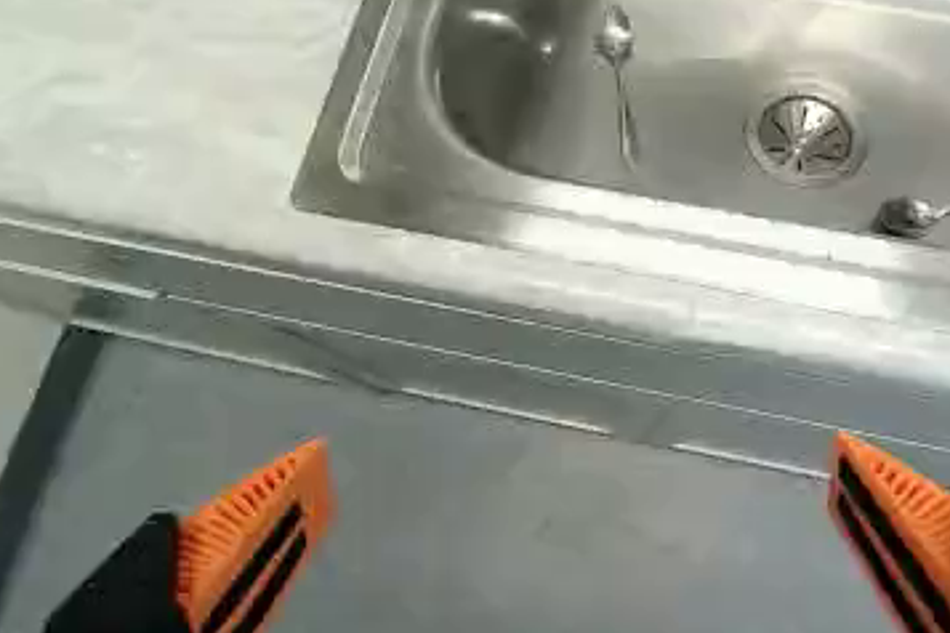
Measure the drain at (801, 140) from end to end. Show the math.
Actual span ≈ 10.1 cm
Edge pixels: (750, 153), (853, 128)
Apparent span = sqrt((853 - 750)^2 + (153 - 128)^2) = 106 px
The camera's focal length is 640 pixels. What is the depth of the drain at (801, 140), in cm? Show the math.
Distance = focal length * actual span / apparent span = 640 * 10.1 / 106 = 61.0 cm
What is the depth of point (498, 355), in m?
0.44
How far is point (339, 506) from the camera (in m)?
1.17
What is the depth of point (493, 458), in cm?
117.9
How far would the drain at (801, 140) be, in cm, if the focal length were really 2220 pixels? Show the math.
Distance = focal length * actual span / apparent span = 2220 * 10.1 / 106 = 211.5 cm
